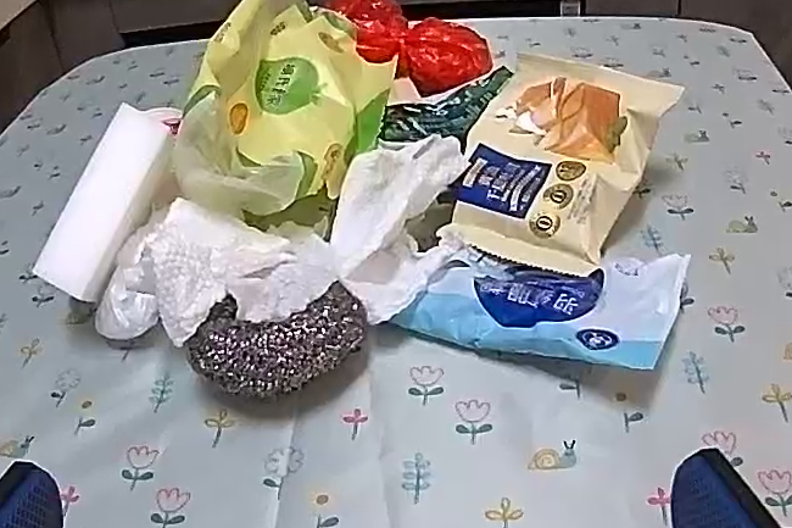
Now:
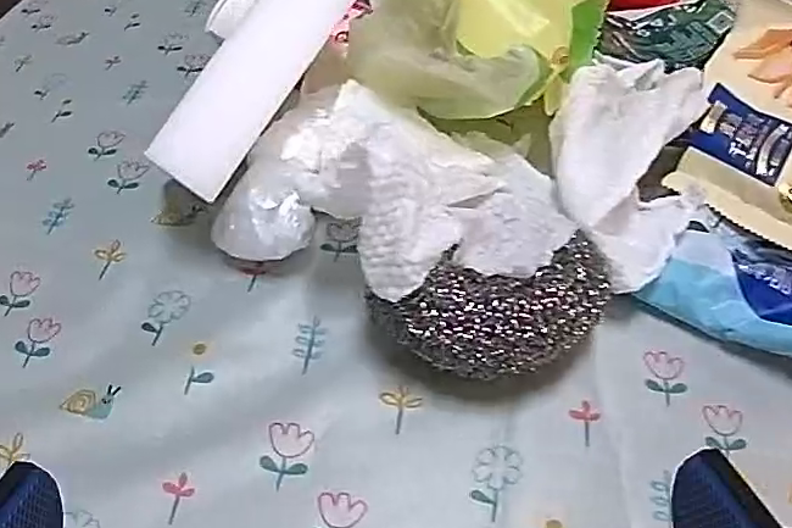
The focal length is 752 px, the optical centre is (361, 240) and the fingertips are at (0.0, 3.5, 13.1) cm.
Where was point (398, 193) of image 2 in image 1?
[174, 273]
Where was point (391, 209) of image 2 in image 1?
[171, 284]
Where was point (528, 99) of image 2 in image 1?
[307, 190]
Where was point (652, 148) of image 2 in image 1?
[395, 208]
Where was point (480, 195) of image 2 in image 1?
[265, 268]
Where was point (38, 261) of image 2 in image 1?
out of view
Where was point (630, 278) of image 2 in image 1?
[380, 311]
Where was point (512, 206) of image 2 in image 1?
[292, 273]
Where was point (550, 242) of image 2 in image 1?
[313, 293]
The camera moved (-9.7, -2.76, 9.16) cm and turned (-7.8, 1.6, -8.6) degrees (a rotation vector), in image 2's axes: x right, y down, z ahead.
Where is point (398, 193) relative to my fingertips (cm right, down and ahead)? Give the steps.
In image 1: (174, 273)
Lens distortion: small
Without the rotation = (174, 273) rotated by (7.8, -1.6, 8.6) degrees = (155, 140)
Shift in x = 155 − 398 = -243 px
Pixels from centre = 155 − 361 = -206 px
Depth = (focal length × move right − pixels from centre × move ahead) / shift = (752 × (-9.7) − (-206) × 9.16) / (-243) = (-7294.4 − (-1886.96)) / (-243) = -5407.44 / (-243) = 22.3 cm
Right of the camera = (x − centre x) × depth / focal length = (398 − 361) × 22.3 / 752 = 1.1 cm
Down from the camera = (y − centre y) × depth / focal length = (193 − 240) × 22.3 / 752 = -1.4 cm
From the fingertips = (right, down, depth) − fingertips = (1.1, -1.4, 22.3) − (0.0, 3.5, 13.1) = (1.1, -4.9, 9.2) cm
Is that point where the fingertips would close? no
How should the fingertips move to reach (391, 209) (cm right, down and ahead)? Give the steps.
In image 1: (171, 284)
Lens distortion: small
Without the rotation = (171, 284) rotated by (7.8, -1.6, 8.6) degrees = (151, 151)
Shift in x = 151 − 391 = -240 px
Pixels from centre = 151 − 361 = -210 px
Depth = (focal length × move right − pixels from centre × move ahead) / shift = (752 × (-9.7) − (-210) × 9.16) / (-240) = (-7294.4 − (-1923.6)) / (-240) = -5370.8 / (-240) = 22.4 cm
Right of the camera = (x − centre x) × depth / focal length = (391 − 361) × 22.4 / 752 = 0.9 cm
Down from the camera = (y − centre y) × depth / focal length = (209 − 240) × 22.4 / 752 = -0.9 cm
From the fingertips = (right, down, depth) − fingertips = (0.9, -0.9, 22.4) − (0.0, 3.5, 13.1) = (0.9, -4.4, 9.3) cm
Is that point where the fingertips would close? no
